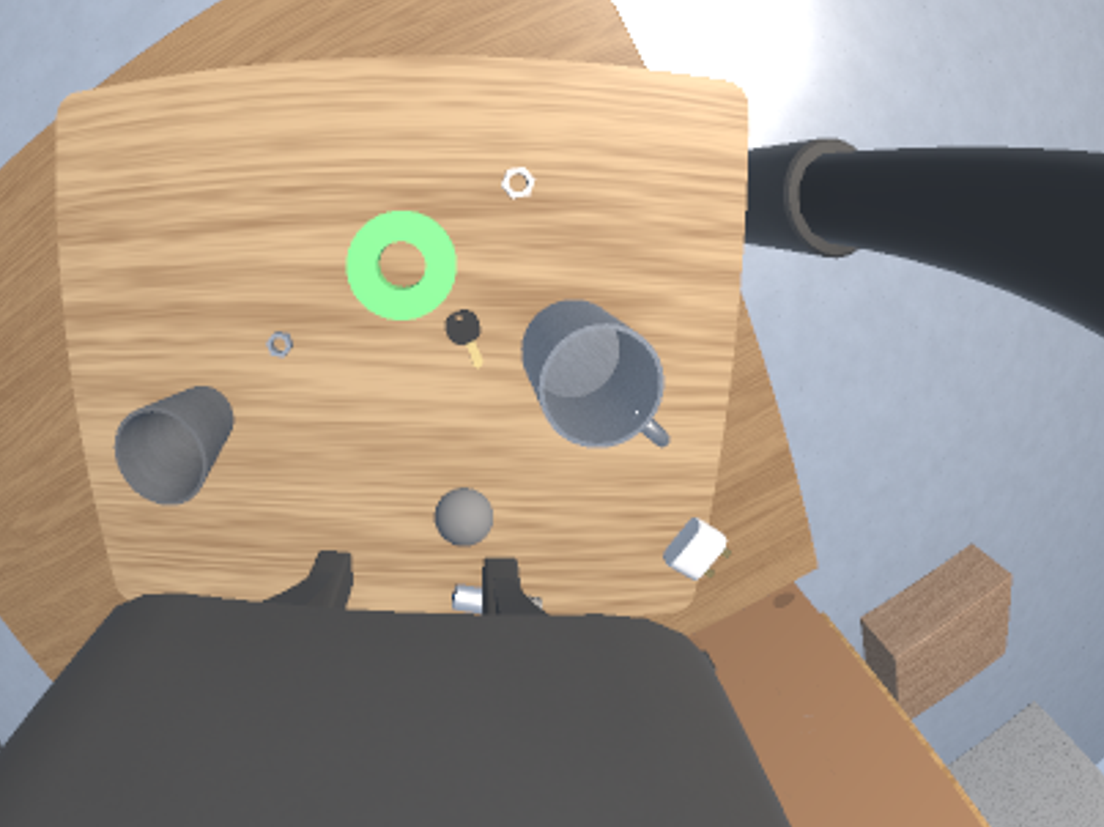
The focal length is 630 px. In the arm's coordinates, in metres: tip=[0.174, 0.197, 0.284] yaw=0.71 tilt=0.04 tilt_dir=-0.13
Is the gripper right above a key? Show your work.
Key: at (464, 332)
Going straight down, the gripper lands at: (442, 323)
Gap right in the image ~ 0.015 m
Gap up in the image ~ -0.005 m
Image right, in the arm's axes = (cos(yaw), sin(yaw)) = (cos(0.71), sin(0.71)) = (0.758, 0.652)
Image up, in the arm's axes = (-sin(yaw), cos(yaw)) = (-0.652, 0.758)
Move = gap right * image right + gap up * image up = 0.015 * (0.758, 0.652) + (-0.005) * (-0.652, 0.758) = (0.015, 0.006) m
Goal = tip + move = (0.174, 0.197) + (0.015, 0.006) = (0.189, 0.203) m
Distance to move = sqrt(0.015**2 + 0.006**2) = 0.016 m
Lined up (within 0.02 m)? 0.016 < 0.02, so yes
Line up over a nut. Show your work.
Nut: at (524, 173)
Going straight down, the gripper lands at: (442, 323)
Gap right in the image ~ 0.050 m
Gap up in the image ~ 0.104 m
Image right, in the arm's axes = (cos(yaw), sin(yaw)) = (cos(0.71), sin(0.71)) = (0.758, 0.652)
Image up, in the arm's axes = (-sin(yaw), cos(yaw)) = (-0.652, 0.758)
Move = gap right * image right + gap up * image up = 0.050 * (0.758, 0.652) + 0.104 * (-0.652, 0.758) = (-0.030, 0.111) m
Goal = tip + move = (0.174, 0.197) + (-0.030, 0.111) = (0.144, 0.308) m
Distance to move = sqrt((-0.030)**2 + 0.111**2) = 0.115 m
Lined up already (within 0.02 m)? 0.115 >= 0.02, so no
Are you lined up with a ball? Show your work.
Ball: at (464, 516)
Going straight down, the gripper lands at: (442, 323)
Gap right in the image ~ 0.017 m
Gap up in the image ~ -0.126 m
Image right, in the arm's axes = (cos(yaw), sin(yaw)) = (cos(0.71), sin(0.71)) = (0.758, 0.652)
Image up, in the arm's axes = (-sin(yaw), cos(yaw)) = (-0.652, 0.758)
Move = gap right * image right + gap up * image up = 0.017 * (0.758, 0.652) + (-0.126) * (-0.652, 0.758) = (0.095, -0.084) m
Goal = tip + move = (0.174, 0.197) + (0.095, -0.084) = (0.269, 0.113) m
Distance to move = sqrt(0.095**2 + (-0.084)**2) = 0.127 m
Lined up (within 0.02 m)? 0.127 >= 0.02, so no
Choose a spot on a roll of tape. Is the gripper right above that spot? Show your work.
Roll of tape: at (390, 294)
Going straight down, the gripper lands at: (442, 323)
Gap right in the image ~ -0.035 m
Gap up in the image ~ 0.022 m
Image right, in the arm's axes = (cos(yaw), sin(yaw)) = (cos(0.71), sin(0.71)) = (0.758, 0.652)
Image up, in the arm's axes = (-sin(yaw), cos(yaw)) = (-0.652, 0.758)
Move = gap right * image right + gap up * image up = -0.035 * (0.758, 0.652) + 0.022 * (-0.652, 0.758) = (-0.041, -0.006) m
Goal = tip + move = (0.174, 0.197) + (-0.041, -0.006) = (0.133, 0.191) m
Distance to move = sqrt((-0.041)**2 + (-0.006)**2) = 0.041 m
Lined up (within 0.02 m)? 0.041 >= 0.02, so no
